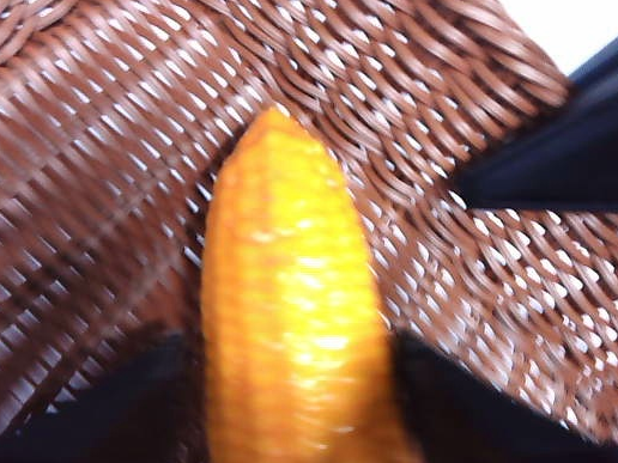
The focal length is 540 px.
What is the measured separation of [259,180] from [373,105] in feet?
0.21

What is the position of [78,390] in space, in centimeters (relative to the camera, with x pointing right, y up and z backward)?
(-6.4, -4.4, -14.9)

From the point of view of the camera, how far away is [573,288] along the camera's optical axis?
0.18 metres

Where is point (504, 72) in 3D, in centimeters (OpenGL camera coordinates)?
(5.6, 4.6, -16.0)

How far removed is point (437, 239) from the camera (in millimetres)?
190

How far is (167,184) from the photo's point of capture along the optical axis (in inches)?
6.44

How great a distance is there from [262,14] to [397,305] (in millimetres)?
104

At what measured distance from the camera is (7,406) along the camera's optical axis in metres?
0.14

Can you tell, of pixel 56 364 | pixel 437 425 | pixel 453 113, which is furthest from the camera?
pixel 453 113

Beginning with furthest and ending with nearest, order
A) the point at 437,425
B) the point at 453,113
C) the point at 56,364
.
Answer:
the point at 453,113, the point at 56,364, the point at 437,425

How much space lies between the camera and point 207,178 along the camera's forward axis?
16.6cm

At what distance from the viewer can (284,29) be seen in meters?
0.17

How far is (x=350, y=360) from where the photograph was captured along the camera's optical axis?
0.12 metres

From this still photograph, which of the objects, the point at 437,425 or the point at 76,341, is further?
the point at 76,341

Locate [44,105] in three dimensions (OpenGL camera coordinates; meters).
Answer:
(-0.080, 0.038, -0.163)

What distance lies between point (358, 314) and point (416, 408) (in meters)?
0.02

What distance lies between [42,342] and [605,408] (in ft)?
0.60

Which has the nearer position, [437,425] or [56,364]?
[437,425]

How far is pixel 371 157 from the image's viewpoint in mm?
183

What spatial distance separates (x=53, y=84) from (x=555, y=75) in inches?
5.77

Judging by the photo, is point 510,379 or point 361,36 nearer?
point 361,36

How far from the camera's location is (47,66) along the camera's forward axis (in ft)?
0.54

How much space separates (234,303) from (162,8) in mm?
102
